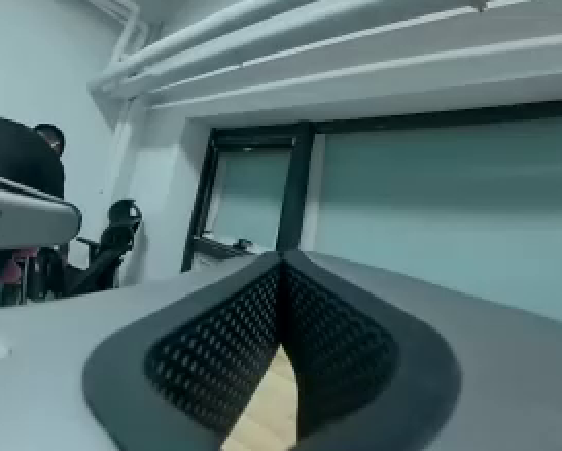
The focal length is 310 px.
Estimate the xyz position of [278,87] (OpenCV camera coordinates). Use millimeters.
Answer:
(-15, -728, 1548)

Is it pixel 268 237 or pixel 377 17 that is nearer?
pixel 377 17

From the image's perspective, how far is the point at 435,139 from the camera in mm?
1335

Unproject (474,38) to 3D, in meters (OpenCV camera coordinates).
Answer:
(0.767, -0.663, 0.919)

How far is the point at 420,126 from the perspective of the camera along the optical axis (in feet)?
4.420

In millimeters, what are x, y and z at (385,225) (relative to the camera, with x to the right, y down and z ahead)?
(498, 16, 1490)

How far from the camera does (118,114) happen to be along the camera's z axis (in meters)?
2.528

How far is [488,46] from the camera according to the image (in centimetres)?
89.4

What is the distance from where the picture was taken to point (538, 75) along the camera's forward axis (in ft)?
2.543

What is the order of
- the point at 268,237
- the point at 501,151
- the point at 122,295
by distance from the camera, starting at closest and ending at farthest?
the point at 122,295 → the point at 501,151 → the point at 268,237

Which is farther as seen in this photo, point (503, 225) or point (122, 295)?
point (503, 225)

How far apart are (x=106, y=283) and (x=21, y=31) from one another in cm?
202.3

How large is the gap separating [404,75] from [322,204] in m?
0.841

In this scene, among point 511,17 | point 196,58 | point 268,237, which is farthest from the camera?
point 268,237

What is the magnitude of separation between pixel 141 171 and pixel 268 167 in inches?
45.49

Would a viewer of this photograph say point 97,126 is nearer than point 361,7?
No

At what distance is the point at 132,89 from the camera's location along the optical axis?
7.090ft

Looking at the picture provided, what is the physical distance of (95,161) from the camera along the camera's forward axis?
2485 mm

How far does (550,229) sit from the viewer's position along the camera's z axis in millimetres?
1029

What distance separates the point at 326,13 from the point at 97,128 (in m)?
2.315

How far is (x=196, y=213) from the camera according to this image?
2.306 m

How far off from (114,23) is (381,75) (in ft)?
8.309

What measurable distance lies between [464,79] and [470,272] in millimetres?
790
